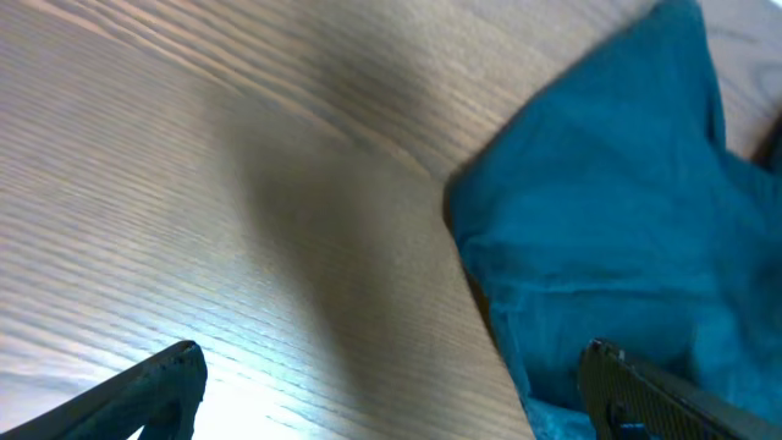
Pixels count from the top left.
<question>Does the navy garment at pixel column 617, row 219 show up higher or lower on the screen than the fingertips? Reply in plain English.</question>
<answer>In the shot, the navy garment at pixel column 617, row 219 appears higher than the fingertips.</answer>
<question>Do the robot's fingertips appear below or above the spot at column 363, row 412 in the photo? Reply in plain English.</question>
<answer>In the photo, the robot's fingertips are above the spot at column 363, row 412.</answer>
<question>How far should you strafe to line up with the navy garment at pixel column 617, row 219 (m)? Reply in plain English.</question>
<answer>Lining my fingers up with the navy garment at pixel column 617, row 219 takes a sideways move of 0.171 m right.</answer>
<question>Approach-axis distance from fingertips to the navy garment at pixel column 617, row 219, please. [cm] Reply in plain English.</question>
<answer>Measured along the approach axis, the fingertips are short of the navy garment at pixel column 617, row 219 by 20.1 cm.</answer>
